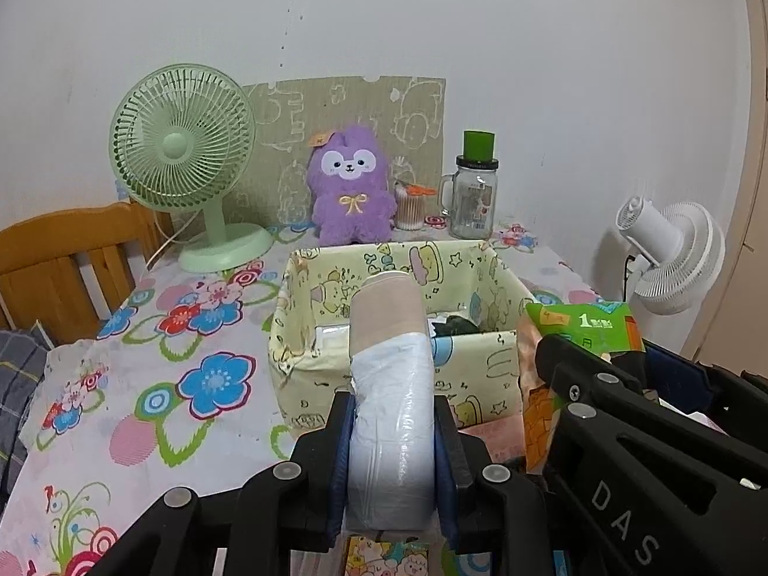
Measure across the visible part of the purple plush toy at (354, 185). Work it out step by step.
Physical span ≈ 12.5 cm
Edge pixels: (312, 192), (387, 181)
Span in pixels = √((387 - 312)² + (192 - 181)²) = 76 px
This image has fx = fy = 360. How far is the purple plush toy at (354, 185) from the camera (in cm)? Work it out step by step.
Depth = focal length × physical span / span in pixels = 360 × 12.5 / 76 = 59.2 cm
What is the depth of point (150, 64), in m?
0.454
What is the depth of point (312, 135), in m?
0.604
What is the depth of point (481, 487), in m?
0.070
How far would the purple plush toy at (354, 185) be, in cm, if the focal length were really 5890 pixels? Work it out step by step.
Depth = focal length × physical span / span in pixels = 5890 × 12.5 / 76 = 968.8 cm
